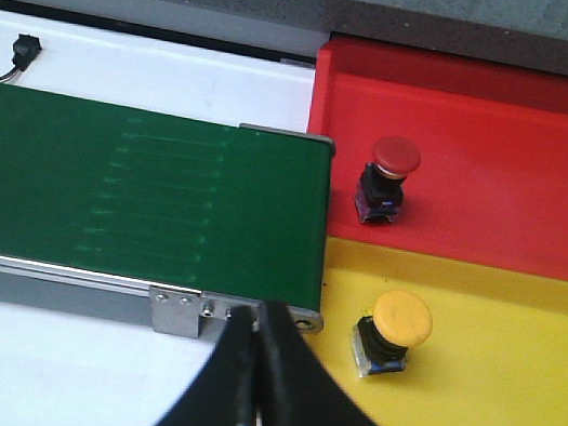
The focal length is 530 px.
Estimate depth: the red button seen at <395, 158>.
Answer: 41.4 cm.
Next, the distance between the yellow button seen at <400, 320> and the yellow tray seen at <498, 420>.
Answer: About 11.9 cm.
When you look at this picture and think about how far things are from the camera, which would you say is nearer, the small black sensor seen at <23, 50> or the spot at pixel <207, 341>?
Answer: It looks like the spot at pixel <207, 341> is nearer.
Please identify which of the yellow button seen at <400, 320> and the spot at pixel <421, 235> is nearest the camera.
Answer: Should be the yellow button seen at <400, 320>.
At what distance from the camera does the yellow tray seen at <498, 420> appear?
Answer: I'd say 38.9 cm.
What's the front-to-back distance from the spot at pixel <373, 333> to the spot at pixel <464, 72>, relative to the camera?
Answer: Close to 19.6 cm.
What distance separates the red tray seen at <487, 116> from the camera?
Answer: 57.3 cm or so.
